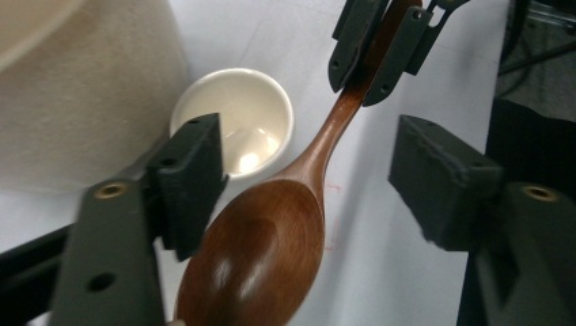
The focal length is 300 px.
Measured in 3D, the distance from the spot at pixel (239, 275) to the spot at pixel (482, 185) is 7.0 cm.
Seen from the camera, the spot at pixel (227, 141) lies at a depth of 20.9 cm.
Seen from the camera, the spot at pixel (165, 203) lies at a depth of 7.7 cm.
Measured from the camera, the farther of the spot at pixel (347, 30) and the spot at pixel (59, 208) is the spot at pixel (59, 208).
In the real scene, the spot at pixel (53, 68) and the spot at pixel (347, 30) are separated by 11.5 cm, point to point.
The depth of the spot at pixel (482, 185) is 7.0 cm.
